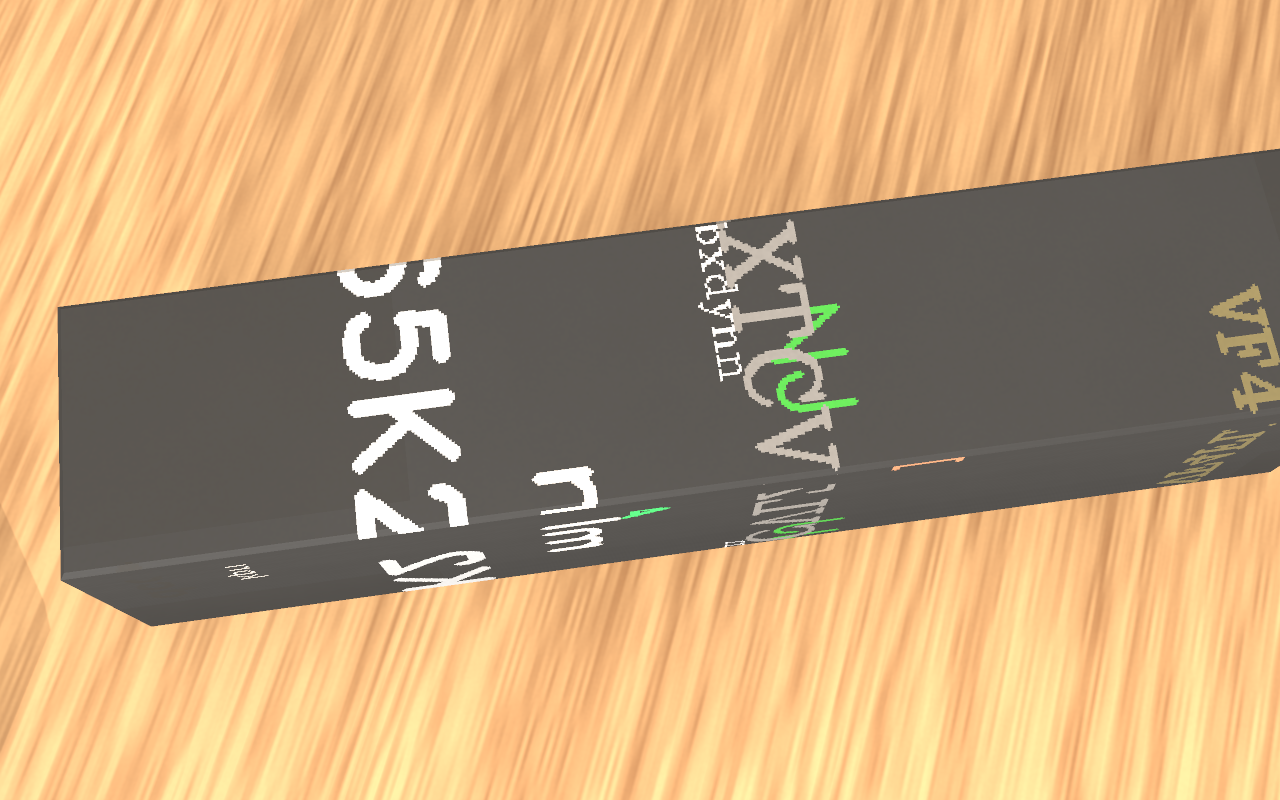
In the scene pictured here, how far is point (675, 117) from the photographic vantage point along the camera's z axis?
0.27m

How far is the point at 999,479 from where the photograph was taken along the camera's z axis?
0.23 metres

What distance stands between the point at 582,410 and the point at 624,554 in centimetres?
3.8

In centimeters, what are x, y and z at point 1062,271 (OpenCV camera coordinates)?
(6.4, -1.9, 21.7)

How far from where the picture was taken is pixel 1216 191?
221 millimetres

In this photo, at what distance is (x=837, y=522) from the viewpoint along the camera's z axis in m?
0.24

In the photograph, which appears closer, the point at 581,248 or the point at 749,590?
the point at 581,248

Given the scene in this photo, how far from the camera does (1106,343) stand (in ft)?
0.70

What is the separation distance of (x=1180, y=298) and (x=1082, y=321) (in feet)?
0.05

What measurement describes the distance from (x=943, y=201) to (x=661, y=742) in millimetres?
97

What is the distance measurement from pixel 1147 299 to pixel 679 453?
0.07 m

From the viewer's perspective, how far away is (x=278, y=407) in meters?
0.21

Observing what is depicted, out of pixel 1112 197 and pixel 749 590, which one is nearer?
pixel 1112 197

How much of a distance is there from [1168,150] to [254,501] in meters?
0.18

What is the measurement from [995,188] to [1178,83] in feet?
0.25

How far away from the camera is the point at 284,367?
21.3cm

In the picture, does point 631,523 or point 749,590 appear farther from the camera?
point 749,590

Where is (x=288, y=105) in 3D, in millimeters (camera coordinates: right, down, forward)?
(-67, -56, 273)

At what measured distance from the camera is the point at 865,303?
21.5cm

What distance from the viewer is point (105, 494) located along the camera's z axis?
0.679 feet

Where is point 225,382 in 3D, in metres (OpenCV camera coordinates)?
(-0.061, -0.003, 0.212)
